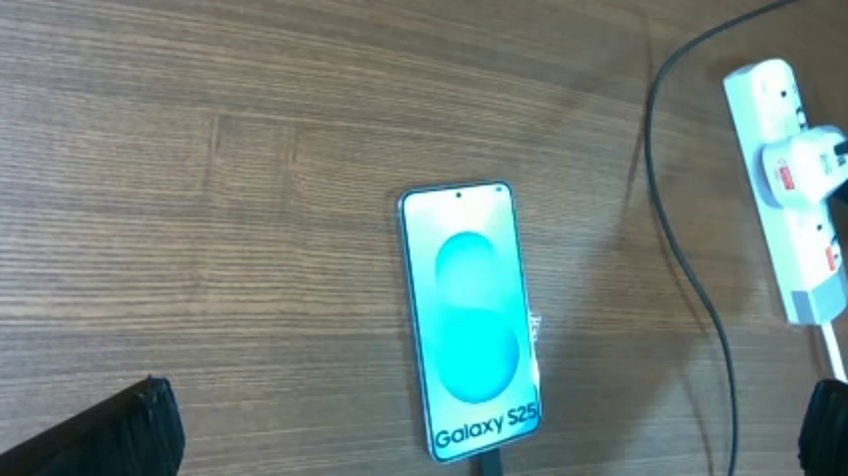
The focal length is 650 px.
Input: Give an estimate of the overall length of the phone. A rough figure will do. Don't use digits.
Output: one hundred forty-seven millimetres
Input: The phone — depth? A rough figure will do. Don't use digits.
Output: three hundred sixty-one millimetres
